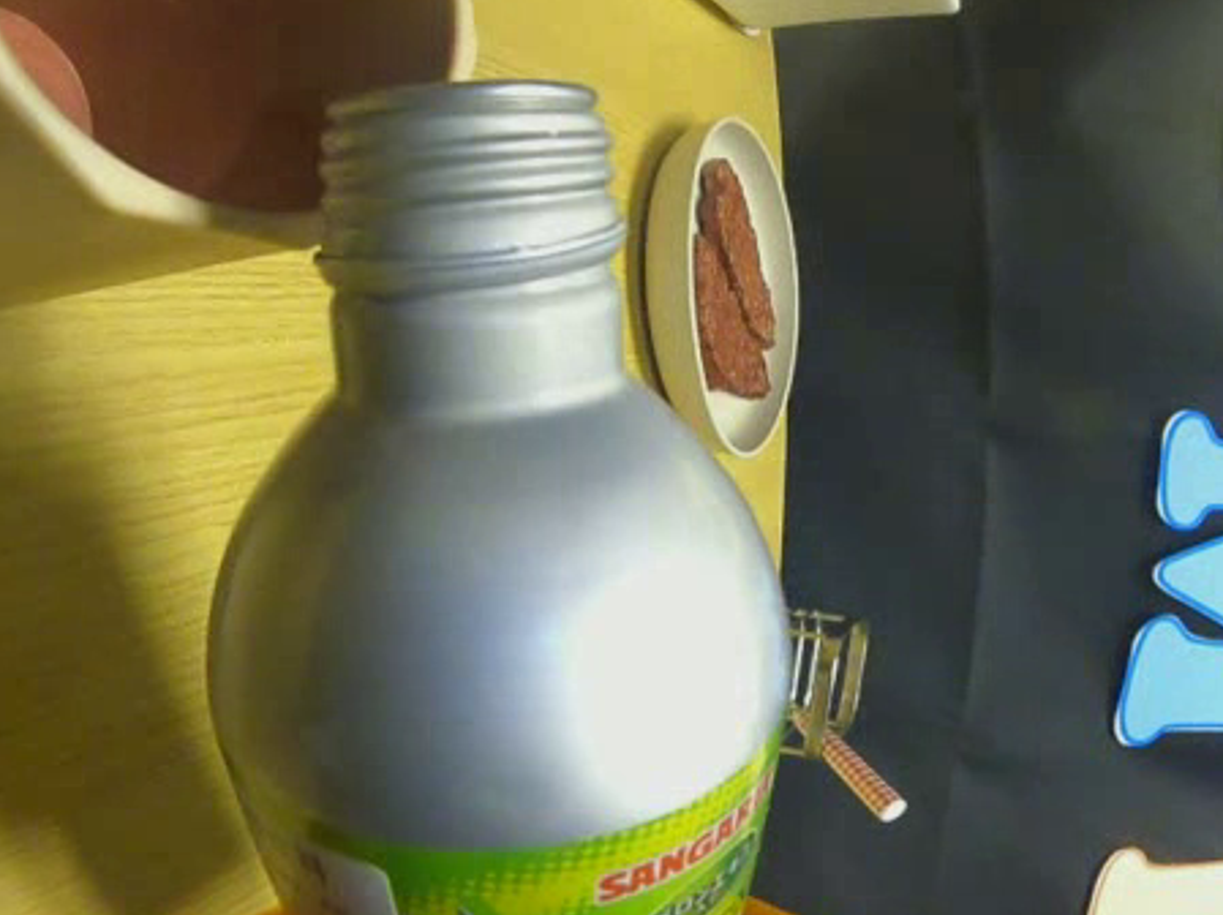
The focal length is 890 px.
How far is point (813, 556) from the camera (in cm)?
75.5
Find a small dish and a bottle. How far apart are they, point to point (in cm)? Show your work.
Small dish: pixel (682, 371), depth ~ 42.4 cm
Bottle: pixel (499, 589), depth ~ 7.4 cm
Gap in the image plane ~ 13.2 cm
Depth gap = 42.4 - 7.4 = 35.0 cm
Total distance = sqrt(gap in the image plane**2 + depth gap**2) = sqrt(13.2**2 + 35.0**2) = 37.4 cm
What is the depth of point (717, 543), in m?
0.08
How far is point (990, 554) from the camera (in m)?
0.68
